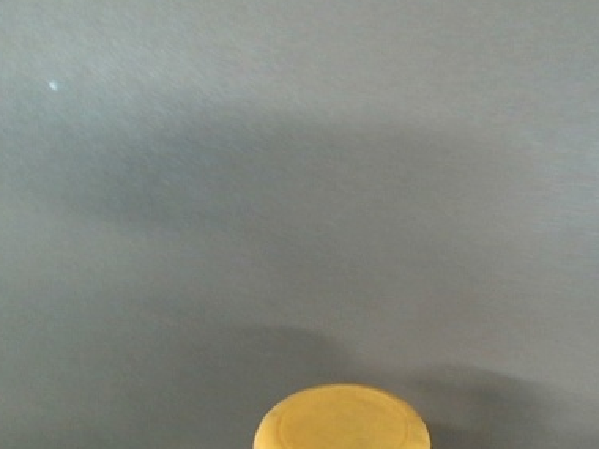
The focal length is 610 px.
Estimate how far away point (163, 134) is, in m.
0.193
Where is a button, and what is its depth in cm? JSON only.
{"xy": [342, 445], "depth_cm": 13.3}
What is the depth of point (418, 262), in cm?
18.7
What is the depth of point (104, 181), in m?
0.198
